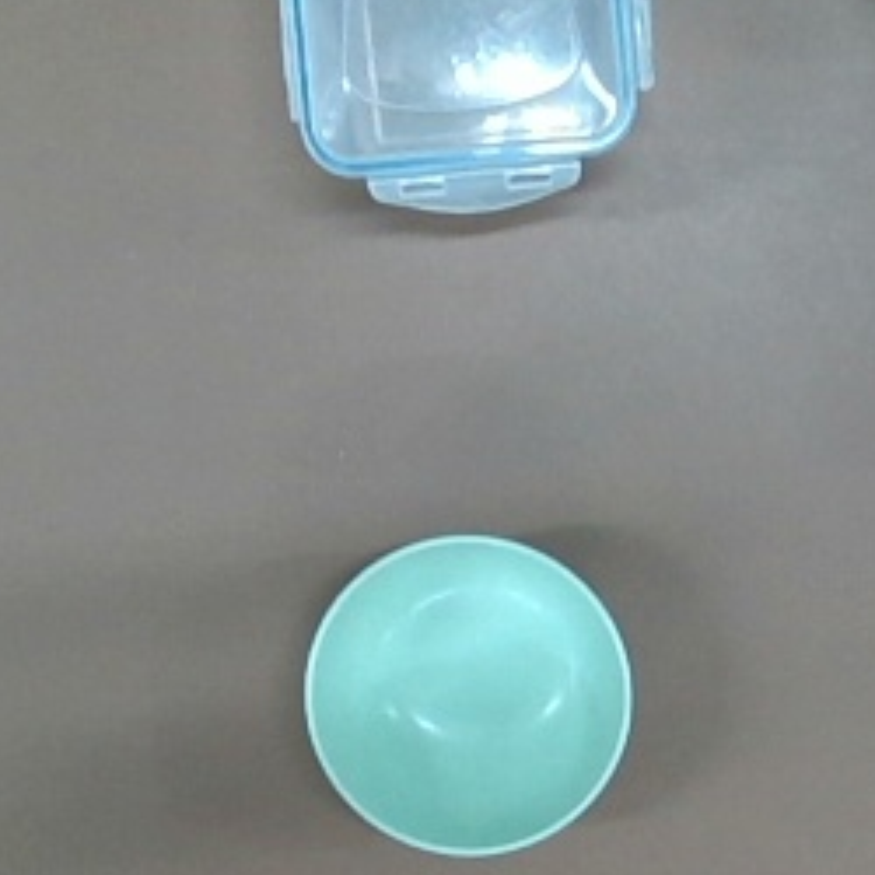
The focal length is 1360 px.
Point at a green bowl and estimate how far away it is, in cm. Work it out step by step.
Location: (467, 663)
Edges: (306, 696), (631, 696)
Span in pixels = 631 - 306 = 325 px
Real span: about 13.5 cm
Depth = focal length * real span / span in pixels = 1360 * 13.5 / 325 = 56.5 cm
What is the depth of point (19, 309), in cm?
59.4
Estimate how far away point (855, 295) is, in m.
0.590
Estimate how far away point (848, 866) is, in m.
0.610
